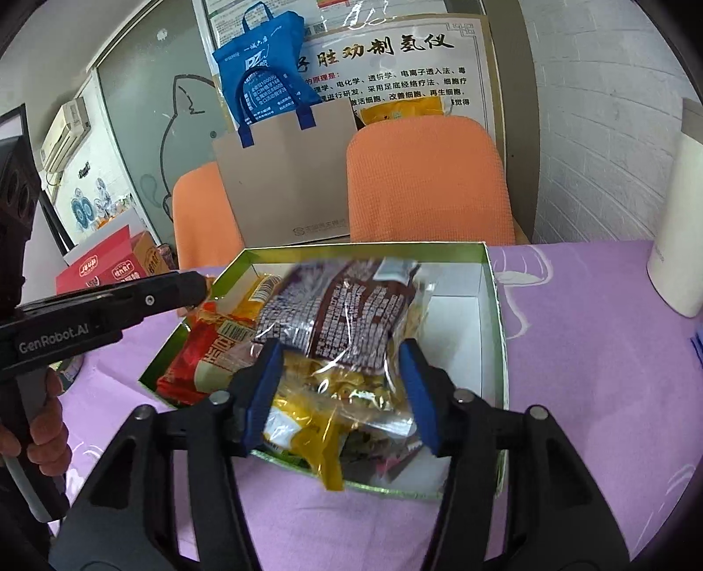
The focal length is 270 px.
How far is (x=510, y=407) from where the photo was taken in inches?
6.35

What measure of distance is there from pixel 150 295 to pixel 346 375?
3.99 inches

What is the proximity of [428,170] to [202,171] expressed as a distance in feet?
2.41

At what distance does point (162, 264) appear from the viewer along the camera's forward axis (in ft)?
1.57

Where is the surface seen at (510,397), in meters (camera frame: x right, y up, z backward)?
(0.137, -0.097, -0.168)

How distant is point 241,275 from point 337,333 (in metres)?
0.24

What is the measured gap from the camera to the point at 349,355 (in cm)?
11.0

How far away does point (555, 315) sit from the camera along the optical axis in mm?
209

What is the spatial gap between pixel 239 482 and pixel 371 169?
575mm

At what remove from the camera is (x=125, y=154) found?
1051 mm

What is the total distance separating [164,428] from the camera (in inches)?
2.45

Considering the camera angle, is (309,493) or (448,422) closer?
(448,422)

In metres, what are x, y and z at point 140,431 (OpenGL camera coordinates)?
(-0.057, -0.045, -0.052)

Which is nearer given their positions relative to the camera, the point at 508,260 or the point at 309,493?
the point at 309,493

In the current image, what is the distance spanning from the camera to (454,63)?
0.58 metres

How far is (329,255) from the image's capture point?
287 millimetres

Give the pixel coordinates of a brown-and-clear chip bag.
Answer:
[343, 316]

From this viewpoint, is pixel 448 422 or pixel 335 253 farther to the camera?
pixel 335 253
